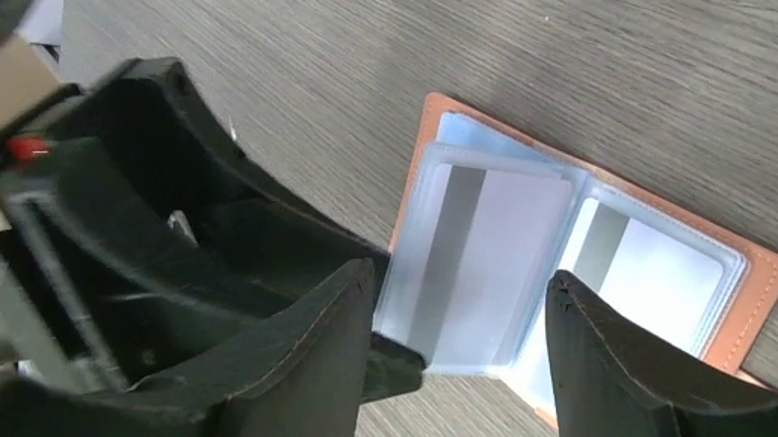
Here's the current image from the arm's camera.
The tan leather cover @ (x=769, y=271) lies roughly 0.103 m from the fingertips.
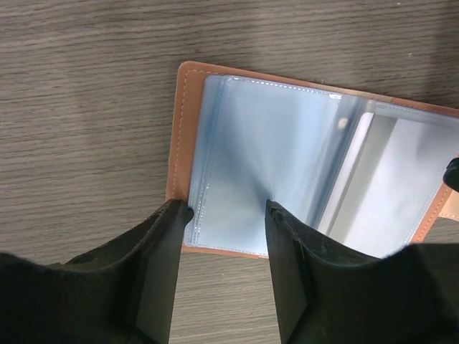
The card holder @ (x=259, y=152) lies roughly 0.035 m from the fingertips.
